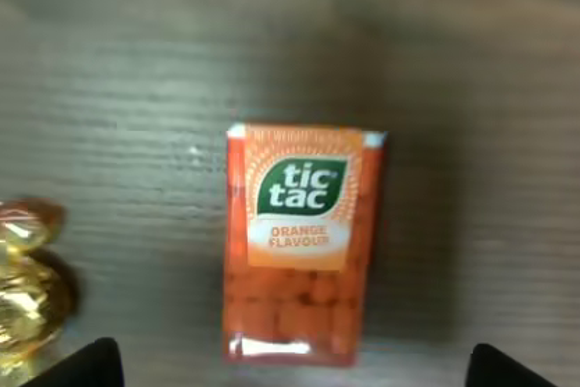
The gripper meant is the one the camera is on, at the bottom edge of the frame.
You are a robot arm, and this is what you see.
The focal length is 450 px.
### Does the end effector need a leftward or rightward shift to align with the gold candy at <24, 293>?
left

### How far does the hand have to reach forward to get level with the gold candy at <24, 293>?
Estimated 2.6 cm.

